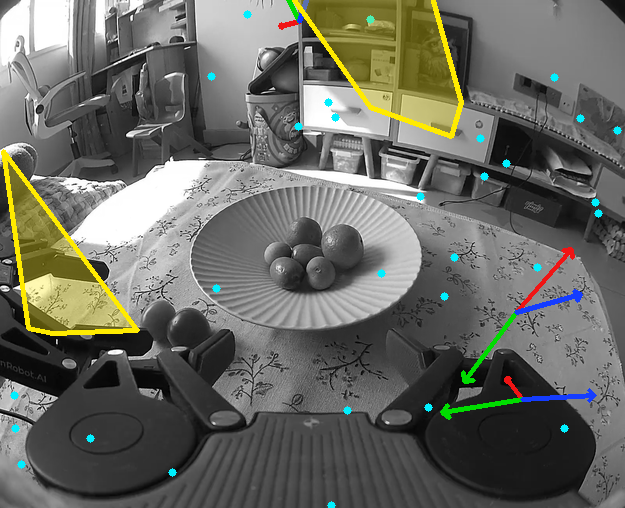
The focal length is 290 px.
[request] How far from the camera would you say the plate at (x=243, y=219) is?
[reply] 0.313 m
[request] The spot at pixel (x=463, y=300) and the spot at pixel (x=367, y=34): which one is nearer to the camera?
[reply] the spot at pixel (x=463, y=300)
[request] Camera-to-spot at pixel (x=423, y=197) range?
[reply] 1.113 m
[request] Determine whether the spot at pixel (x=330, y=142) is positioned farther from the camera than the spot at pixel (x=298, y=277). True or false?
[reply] true
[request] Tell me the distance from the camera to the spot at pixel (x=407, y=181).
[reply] 1.169 m
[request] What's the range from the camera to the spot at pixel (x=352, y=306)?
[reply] 0.216 m
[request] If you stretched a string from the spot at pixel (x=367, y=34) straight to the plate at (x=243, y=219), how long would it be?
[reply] 1.025 m
